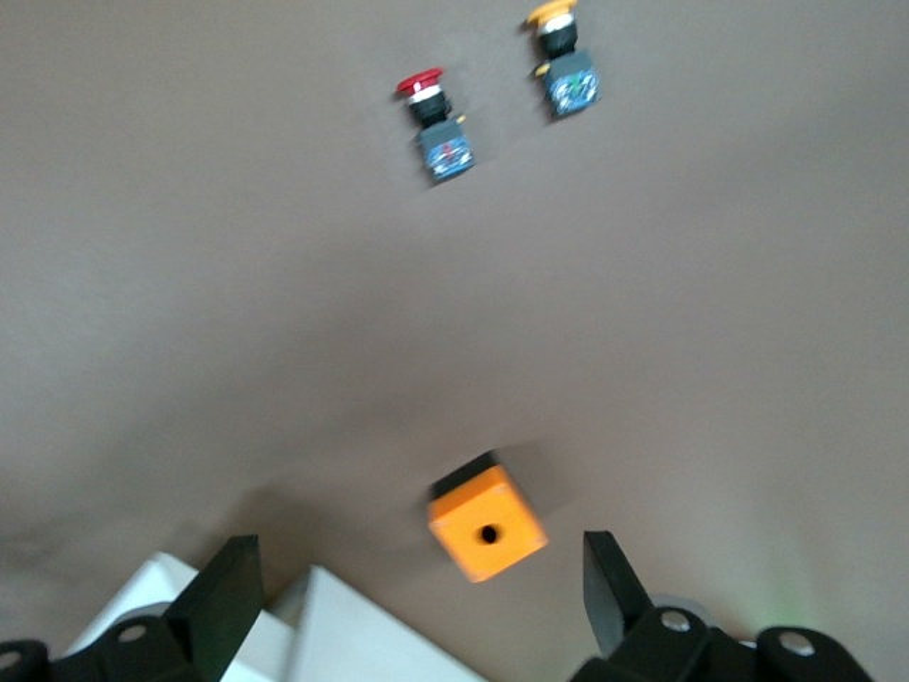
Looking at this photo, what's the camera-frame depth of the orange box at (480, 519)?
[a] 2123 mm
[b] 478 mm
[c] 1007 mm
b
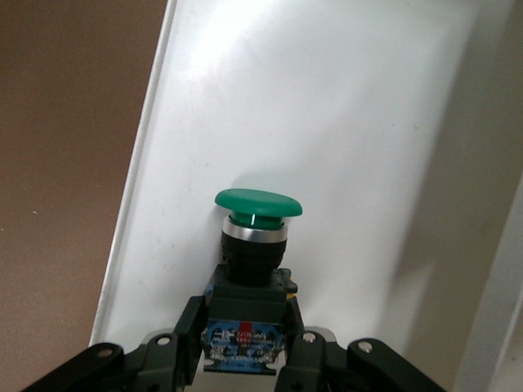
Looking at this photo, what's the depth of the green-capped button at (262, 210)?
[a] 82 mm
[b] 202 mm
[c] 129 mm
c
